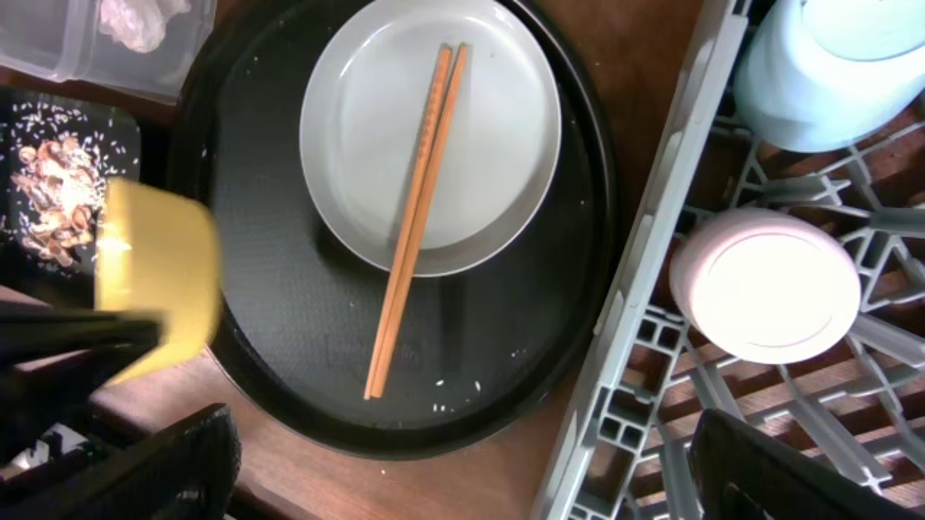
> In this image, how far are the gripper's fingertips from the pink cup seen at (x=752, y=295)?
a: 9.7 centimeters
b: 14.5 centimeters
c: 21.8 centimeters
b
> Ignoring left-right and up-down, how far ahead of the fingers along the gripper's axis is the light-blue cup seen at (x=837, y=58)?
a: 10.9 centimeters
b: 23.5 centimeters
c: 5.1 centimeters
a
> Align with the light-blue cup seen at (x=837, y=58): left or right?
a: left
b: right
b
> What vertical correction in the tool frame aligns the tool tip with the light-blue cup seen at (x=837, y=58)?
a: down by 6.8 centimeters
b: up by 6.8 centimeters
b
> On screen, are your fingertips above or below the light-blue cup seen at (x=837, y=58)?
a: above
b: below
b
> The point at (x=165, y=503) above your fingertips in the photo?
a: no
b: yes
a
